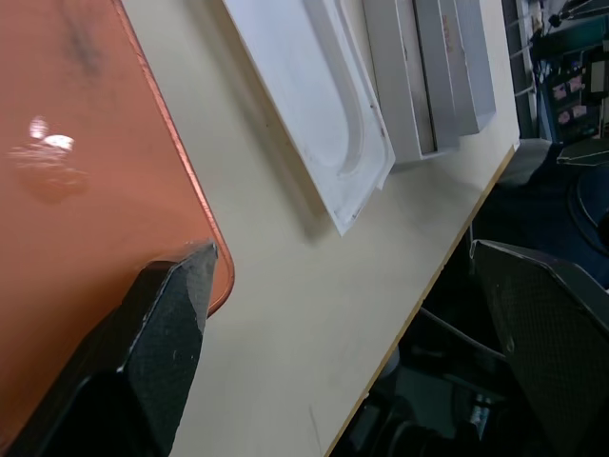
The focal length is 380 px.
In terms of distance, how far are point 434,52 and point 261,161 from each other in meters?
0.185

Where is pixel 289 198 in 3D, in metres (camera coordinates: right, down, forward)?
(-0.006, -0.013, 0.157)

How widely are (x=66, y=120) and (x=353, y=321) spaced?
149mm

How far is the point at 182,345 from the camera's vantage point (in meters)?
0.075

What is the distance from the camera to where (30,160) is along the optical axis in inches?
3.21

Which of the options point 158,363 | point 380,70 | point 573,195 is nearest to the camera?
point 158,363

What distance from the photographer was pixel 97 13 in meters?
0.091

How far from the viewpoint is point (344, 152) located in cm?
18.4

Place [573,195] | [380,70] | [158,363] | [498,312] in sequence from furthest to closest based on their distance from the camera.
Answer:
[573,195]
[380,70]
[498,312]
[158,363]

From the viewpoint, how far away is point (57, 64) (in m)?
0.085

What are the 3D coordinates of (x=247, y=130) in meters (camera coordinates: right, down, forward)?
(-0.021, -0.037, 0.140)

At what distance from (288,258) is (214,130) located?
5.9cm

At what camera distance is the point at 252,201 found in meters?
0.142

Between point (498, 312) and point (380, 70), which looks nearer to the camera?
point (498, 312)

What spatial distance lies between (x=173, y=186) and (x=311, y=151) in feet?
0.245

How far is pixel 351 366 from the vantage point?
18.7 cm

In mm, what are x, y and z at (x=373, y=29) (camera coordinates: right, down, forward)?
(39, -114, 213)

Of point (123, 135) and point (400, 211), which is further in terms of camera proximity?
point (400, 211)

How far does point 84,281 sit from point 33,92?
0.044 m

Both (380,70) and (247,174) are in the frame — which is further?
(380,70)

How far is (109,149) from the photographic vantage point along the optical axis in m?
0.093

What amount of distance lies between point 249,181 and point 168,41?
2.06 inches

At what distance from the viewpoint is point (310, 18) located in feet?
0.543
